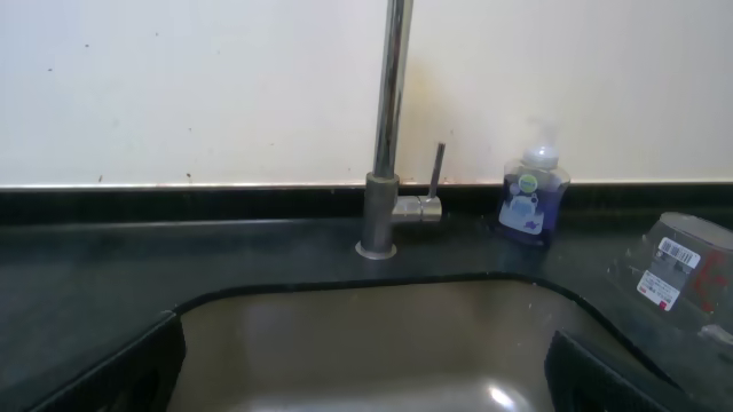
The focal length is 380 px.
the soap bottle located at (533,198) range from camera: 47.6cm
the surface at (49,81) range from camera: 40.1cm
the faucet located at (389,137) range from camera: 40.0cm
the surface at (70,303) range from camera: 34.0cm
